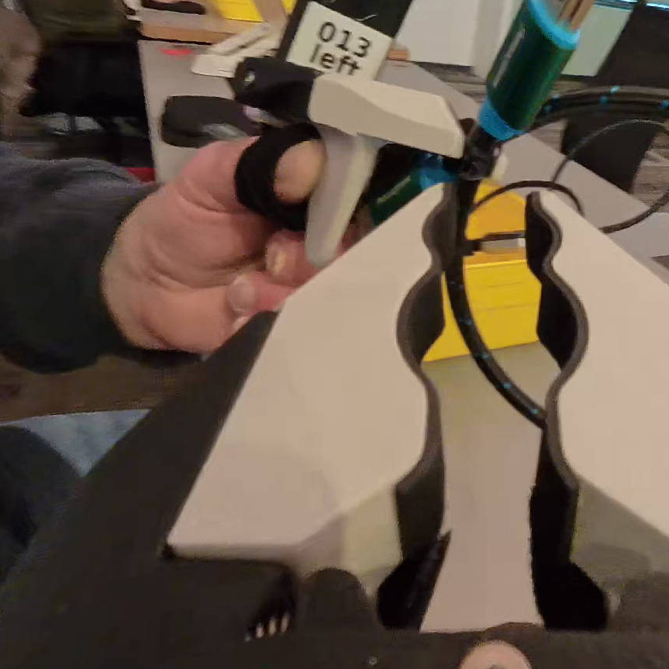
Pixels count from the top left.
From where the picture was taken, the surface at (260,498) is about 75 millimeters away.
Relative to the camera, the surface at (25,271) sits at a depth of 334 millimeters.
Comparing the surface at (390,178) with the surface at (118,153), the object at greater depth is the surface at (118,153).
Out of the surface at (320,220) and the surface at (302,310), the one further from the camera is the surface at (320,220).
The depth at the surface at (391,527) is 73 millimeters.
Between the surface at (391,527) and the surface at (25,271), the distance is 303 millimeters.
